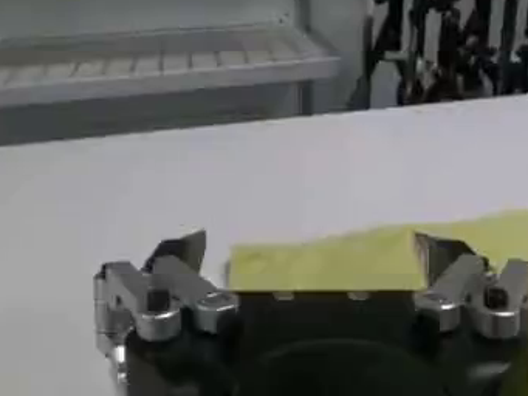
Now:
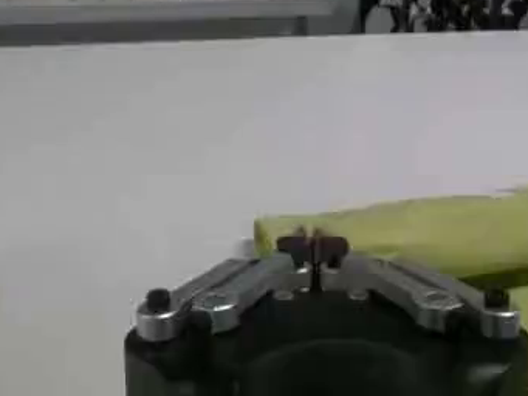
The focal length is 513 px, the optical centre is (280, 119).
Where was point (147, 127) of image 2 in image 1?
[137, 242]
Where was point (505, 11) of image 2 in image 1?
[513, 58]
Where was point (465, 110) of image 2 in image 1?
[485, 199]
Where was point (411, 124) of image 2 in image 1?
[427, 221]
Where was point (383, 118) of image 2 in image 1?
[395, 215]
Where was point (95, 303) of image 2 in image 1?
out of view
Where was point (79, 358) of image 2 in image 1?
out of view
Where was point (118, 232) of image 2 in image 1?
out of view
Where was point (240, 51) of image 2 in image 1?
[240, 137]
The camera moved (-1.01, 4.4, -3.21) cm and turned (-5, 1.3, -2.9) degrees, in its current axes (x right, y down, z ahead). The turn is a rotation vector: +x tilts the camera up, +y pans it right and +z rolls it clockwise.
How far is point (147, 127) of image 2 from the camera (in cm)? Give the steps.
Same point in image 1: (137, 242)
Lens distortion: small
Without the rotation = (137, 242) rotated by (5, -1.3, 2.9) degrees = (122, 189)
Parallax in y = 189 - 127 = 62 px
Pixels from centre = 189 - 119 = 70 px
Depth = (focal length * move down - pixels from centre * move ahead) / parallax = (513 * 4.4 - 70 * (-3.21)) / 62 = (2257.2 - (-224.7)) / 62 = 2481.9 / 62 = 40.0 cm
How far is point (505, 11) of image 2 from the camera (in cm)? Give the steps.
Same point in image 1: (513, 58)
Lens distortion: small
Without the rotation = (513, 58) rotated by (5, -1.3, 2.9) degrees = (506, 25)
Parallax in y = 25 - 11 = 14 px
Pixels from centre = 25 - 119 = -94 px
Depth = (focal length * move down - pixels from centre * move ahead) / parallax = (513 * 4.4 - (-94) * (-3.21)) / 14 = (2257.2 - 301.74) / 14 = 1955.46 / 14 = 139.7 cm
